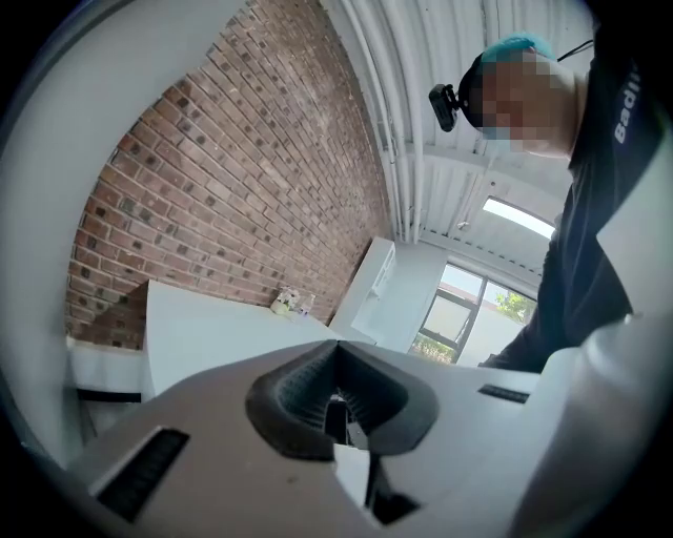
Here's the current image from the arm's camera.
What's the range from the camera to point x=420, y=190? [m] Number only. 1.664
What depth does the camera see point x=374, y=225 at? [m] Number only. 2.005
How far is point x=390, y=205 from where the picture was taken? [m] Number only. 2.200
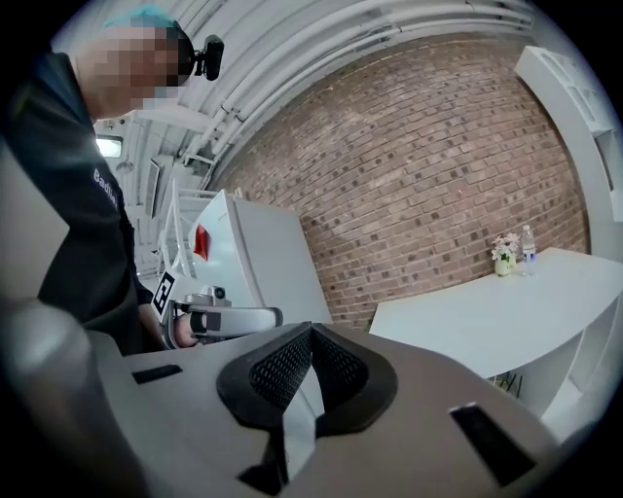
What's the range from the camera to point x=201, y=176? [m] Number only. 1.406
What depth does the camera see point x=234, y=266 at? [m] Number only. 0.505
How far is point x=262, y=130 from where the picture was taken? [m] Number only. 1.129
